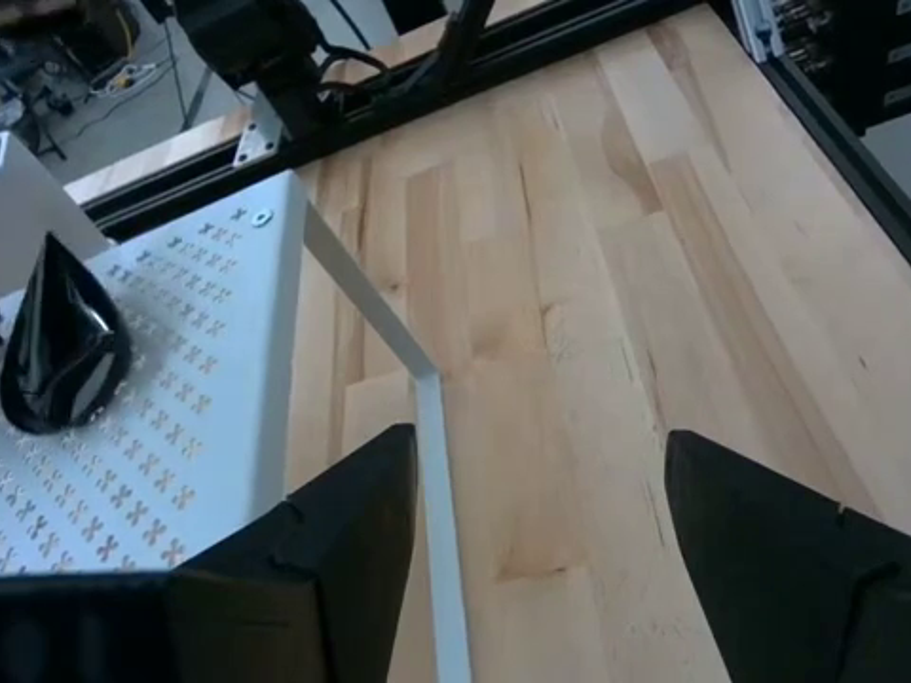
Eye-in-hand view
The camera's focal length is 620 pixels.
Q1. My fingers vs the teardrop plate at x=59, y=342: how far apart, left to right in centimeters?
A1. 15.8 centimetres left

Q2. Report the distance the teardrop plate lies ahead of the fingertips along the gripper's heading. Answer in centimeters.
A2. 10.0 centimetres

